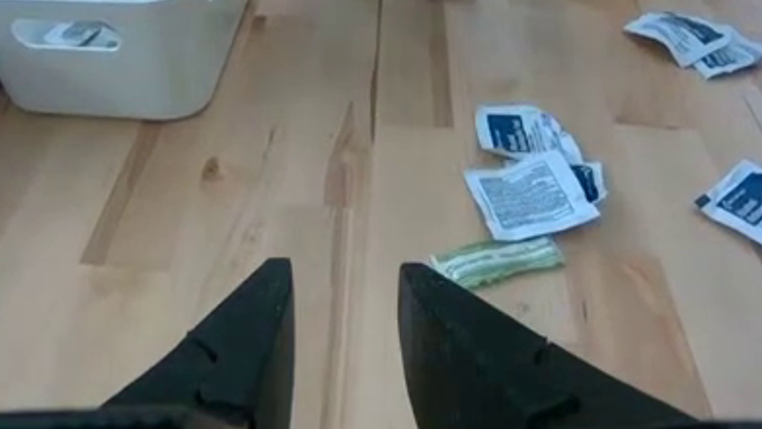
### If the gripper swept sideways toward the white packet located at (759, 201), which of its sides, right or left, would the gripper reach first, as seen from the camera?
left

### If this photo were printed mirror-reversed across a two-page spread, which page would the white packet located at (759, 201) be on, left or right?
left

